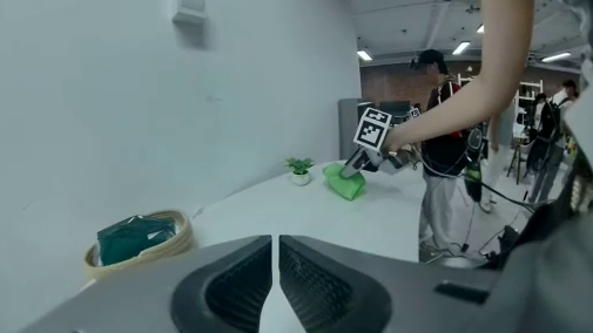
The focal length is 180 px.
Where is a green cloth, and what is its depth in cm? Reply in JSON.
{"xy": [352, 188], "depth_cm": 46.8}
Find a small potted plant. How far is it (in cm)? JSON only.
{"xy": [300, 167], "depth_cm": 58.1}
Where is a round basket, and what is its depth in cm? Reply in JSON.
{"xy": [182, 242], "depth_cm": 28.3}
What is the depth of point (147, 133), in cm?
37.2
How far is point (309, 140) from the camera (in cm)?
97.2
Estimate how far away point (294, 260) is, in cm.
8.5
